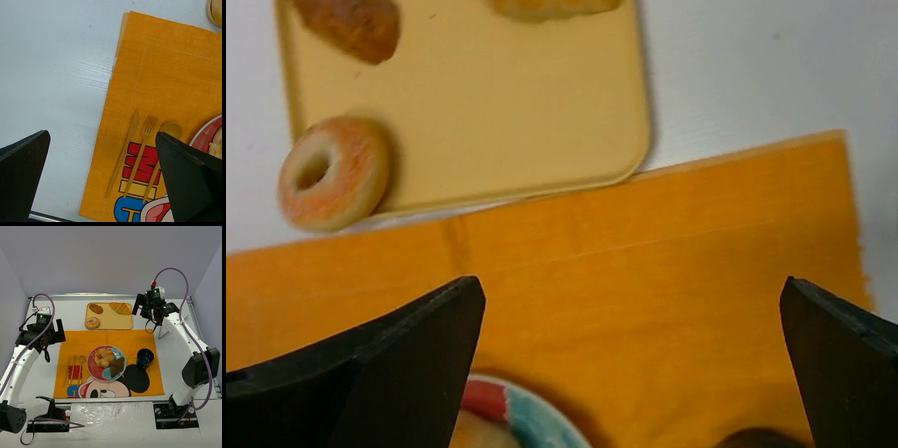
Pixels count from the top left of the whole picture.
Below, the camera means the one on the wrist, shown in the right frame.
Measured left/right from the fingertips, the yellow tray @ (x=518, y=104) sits 3.3 in to the left.
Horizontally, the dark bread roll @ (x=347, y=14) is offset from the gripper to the left.
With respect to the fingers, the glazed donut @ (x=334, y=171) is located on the left.
